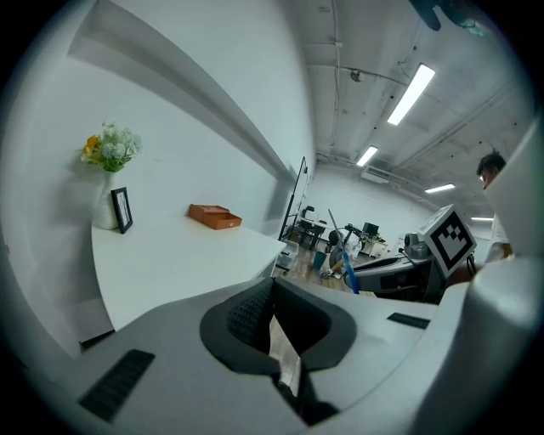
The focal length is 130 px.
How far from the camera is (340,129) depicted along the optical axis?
344.6 centimetres

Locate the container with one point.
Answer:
(214, 216)

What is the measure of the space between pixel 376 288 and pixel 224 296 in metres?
0.186

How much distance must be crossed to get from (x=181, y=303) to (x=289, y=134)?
83.96 inches

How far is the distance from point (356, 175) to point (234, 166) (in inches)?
245.11

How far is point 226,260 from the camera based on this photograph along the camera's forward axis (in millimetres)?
487

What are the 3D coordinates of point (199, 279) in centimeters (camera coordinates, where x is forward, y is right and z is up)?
(33.6, -22.5, -18.8)

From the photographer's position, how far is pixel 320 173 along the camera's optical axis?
18.687 ft

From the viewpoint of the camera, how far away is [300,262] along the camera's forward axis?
3.174 m

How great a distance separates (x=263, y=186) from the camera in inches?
77.57

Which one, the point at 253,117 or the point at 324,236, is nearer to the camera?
the point at 253,117

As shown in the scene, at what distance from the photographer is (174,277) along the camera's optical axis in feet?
0.974

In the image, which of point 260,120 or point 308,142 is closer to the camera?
point 260,120

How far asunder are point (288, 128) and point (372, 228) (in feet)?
18.320

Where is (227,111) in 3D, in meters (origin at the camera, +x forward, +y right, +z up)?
(0.786, -0.352, 0.806)

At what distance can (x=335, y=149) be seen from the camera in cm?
470.3

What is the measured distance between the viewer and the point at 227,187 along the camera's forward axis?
1.234m

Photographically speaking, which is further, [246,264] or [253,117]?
[253,117]
